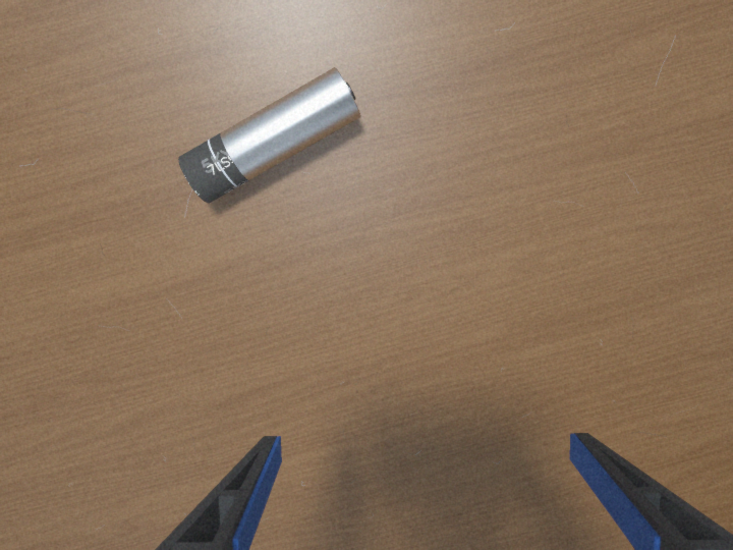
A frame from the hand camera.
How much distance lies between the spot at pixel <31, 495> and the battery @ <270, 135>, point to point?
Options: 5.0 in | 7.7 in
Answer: 7.7 in
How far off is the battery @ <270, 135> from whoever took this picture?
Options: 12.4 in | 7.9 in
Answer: 7.9 in
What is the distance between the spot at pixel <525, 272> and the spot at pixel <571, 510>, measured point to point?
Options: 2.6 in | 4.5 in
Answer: 4.5 in
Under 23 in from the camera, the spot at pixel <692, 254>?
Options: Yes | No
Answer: Yes
